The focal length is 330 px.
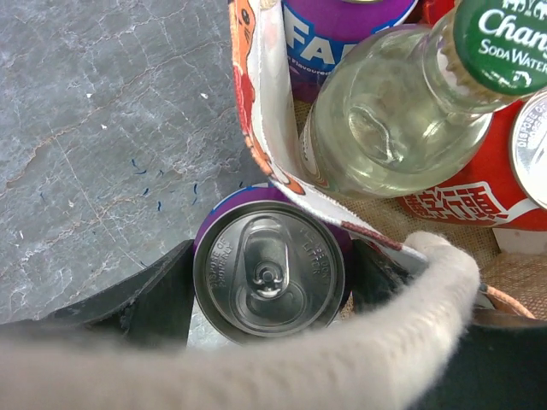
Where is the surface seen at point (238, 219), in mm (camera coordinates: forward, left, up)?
(118, 14, -6)

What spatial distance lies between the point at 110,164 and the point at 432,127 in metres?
0.206

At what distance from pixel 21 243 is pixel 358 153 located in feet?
0.764

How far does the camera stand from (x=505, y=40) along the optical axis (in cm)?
7.0

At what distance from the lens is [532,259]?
21.0 centimetres

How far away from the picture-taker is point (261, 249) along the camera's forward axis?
117mm

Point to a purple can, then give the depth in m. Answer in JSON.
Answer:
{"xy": [269, 273], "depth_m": 0.117}

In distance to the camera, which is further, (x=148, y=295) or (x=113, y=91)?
(x=113, y=91)

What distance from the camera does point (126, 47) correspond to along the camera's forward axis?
0.231 m

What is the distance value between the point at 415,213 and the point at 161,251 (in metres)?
0.174

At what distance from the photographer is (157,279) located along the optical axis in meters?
0.099

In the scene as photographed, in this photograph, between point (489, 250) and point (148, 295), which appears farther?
point (489, 250)

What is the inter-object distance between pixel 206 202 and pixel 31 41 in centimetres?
16.3

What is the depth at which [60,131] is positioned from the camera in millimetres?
228

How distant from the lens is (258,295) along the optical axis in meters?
0.119

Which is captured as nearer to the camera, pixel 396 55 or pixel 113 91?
pixel 396 55

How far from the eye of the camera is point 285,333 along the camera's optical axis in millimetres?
120

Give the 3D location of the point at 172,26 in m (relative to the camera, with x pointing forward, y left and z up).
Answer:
(0.232, 0.075, 0.125)
